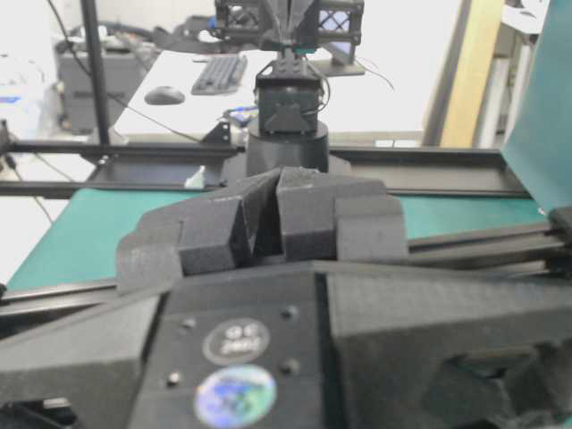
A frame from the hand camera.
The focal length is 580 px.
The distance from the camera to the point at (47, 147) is 82.0 cm.
